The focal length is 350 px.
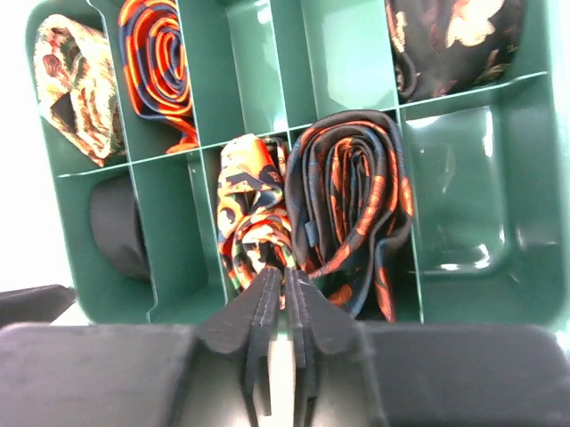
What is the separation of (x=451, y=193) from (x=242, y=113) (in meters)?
0.161

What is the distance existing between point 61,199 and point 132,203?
0.186 ft

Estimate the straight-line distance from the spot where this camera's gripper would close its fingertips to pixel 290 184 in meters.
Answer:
0.056

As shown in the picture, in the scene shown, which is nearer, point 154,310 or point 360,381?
point 360,381

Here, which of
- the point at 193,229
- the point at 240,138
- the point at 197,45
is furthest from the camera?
the point at 193,229

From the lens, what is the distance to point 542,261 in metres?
0.183

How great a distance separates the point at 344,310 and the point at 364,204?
0.197 ft

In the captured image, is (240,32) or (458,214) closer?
(458,214)

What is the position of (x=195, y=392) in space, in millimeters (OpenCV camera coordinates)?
(-9, 18, 35)

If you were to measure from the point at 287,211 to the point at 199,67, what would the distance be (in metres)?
0.115

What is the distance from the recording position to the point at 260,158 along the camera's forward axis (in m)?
0.198

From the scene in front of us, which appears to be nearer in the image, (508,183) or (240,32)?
(508,183)

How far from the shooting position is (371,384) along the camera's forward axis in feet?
0.095

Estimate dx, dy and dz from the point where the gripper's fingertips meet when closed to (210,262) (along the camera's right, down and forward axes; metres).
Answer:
(-0.060, 0.025, 0.153)

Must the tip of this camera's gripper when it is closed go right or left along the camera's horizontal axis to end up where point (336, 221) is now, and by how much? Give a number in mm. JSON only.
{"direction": "right", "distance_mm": 33}

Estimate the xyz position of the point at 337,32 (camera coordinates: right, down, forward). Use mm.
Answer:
(37, -123, 238)

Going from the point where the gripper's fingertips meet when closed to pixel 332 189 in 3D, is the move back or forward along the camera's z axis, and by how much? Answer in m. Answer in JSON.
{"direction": "forward", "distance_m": 0.050}

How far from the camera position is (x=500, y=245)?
0.226m

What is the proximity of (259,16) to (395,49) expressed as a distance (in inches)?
4.89

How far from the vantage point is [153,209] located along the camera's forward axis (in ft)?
0.835

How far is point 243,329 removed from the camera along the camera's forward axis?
0.256 ft

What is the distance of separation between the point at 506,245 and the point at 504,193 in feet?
0.110

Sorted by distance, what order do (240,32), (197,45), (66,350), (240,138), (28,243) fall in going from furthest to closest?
(28,243) > (240,32) > (197,45) > (240,138) > (66,350)

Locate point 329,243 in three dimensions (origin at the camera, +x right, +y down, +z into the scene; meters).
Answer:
(0.026, 0.017, 0.196)

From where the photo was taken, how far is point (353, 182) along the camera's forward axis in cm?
20.2

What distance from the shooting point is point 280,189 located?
0.200m

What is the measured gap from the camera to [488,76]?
18.5cm
